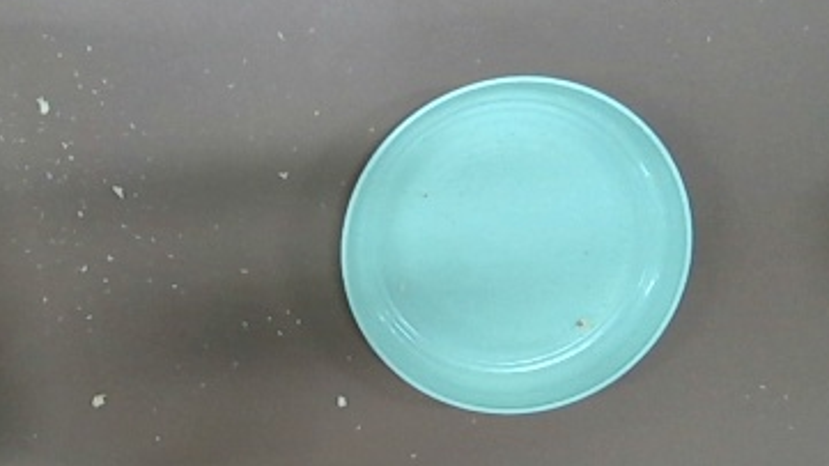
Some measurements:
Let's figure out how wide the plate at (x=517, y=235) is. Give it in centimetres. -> About 19.9 cm, judging by the image.
